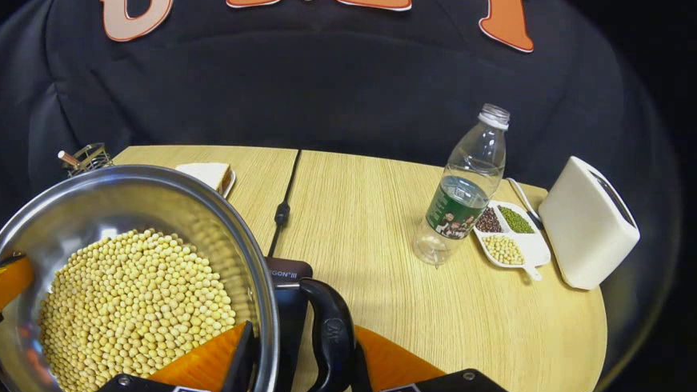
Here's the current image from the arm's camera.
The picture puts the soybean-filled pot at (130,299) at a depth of 12.5 cm.
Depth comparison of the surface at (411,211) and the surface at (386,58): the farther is the surface at (386,58).
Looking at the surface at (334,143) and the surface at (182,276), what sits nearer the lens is the surface at (182,276).
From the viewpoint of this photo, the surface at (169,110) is 46.7 cm away.
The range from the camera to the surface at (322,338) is 9.9 cm.
